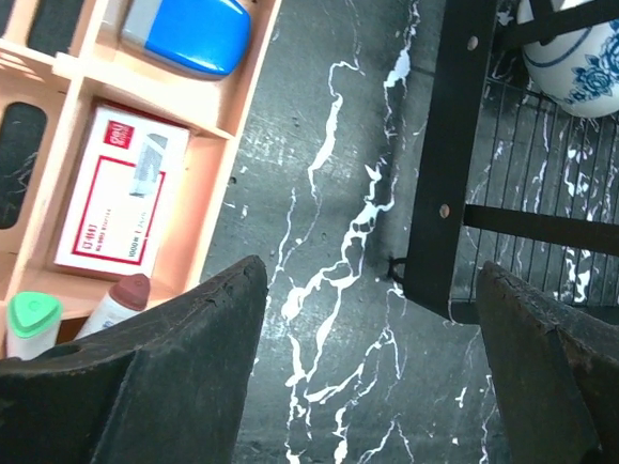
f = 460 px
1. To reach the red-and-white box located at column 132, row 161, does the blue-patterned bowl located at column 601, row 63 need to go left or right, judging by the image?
Left
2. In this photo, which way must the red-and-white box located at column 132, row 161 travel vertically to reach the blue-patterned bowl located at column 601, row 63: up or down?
Up
